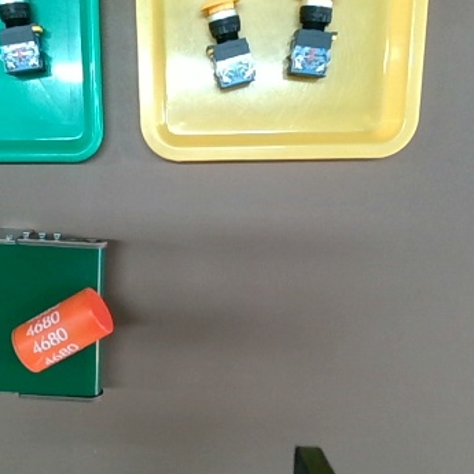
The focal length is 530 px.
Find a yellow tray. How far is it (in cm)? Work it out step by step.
Position in the image: (356, 113)
Edges: (139, 48), (423, 48)
Size in the image = 423 - 139 = 284 px
Physical size ≈ 26.6 cm
Depth = focal length × physical size / size in the image = 530 × 26.6 / 284 = 49.6 cm
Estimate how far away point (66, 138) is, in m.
0.54
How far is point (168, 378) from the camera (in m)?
0.59
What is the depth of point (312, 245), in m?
0.56
